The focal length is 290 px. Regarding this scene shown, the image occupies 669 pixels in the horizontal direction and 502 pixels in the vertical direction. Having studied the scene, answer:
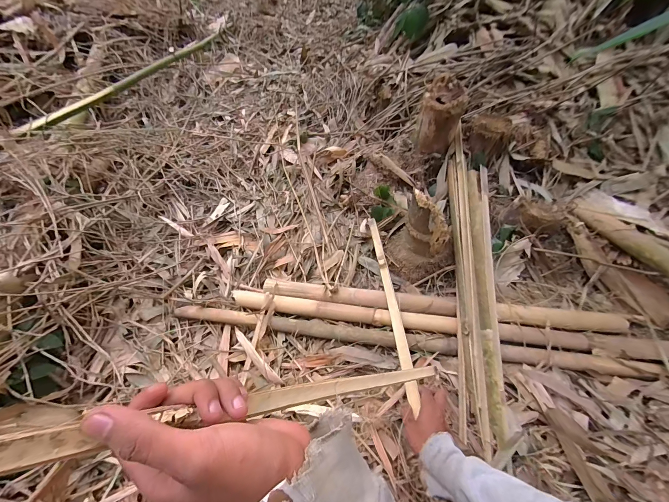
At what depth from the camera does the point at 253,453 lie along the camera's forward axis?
16.1 cm

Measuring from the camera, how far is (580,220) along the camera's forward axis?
81.9cm

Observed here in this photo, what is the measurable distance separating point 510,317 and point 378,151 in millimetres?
689

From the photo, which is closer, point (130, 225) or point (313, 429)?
point (313, 429)

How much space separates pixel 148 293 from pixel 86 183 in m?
0.49

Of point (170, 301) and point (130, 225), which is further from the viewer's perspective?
point (130, 225)

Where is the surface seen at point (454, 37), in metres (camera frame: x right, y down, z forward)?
(0.571, -1.016, 1.357)

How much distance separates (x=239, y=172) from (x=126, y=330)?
0.73 metres

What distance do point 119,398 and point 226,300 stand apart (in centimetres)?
31.4

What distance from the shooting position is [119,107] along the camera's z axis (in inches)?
58.09

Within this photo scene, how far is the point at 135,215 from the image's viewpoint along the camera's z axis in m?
1.05

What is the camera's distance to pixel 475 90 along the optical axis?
44.58 inches

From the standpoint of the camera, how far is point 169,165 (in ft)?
3.78

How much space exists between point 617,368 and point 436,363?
403 mm

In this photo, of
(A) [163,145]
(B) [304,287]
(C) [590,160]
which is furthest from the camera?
(A) [163,145]

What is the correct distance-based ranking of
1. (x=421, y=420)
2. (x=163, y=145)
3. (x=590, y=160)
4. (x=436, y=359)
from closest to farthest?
(x=421, y=420), (x=436, y=359), (x=590, y=160), (x=163, y=145)

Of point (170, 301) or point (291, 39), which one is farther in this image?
point (291, 39)

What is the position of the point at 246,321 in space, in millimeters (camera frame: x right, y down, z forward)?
(-236, 188, 764)

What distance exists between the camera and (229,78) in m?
1.77

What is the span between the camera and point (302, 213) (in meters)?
1.00

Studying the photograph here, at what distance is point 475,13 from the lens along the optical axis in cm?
131.9

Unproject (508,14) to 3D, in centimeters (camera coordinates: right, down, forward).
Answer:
(73.3, -99.7, 120.5)

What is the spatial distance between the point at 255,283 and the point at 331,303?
27.7cm
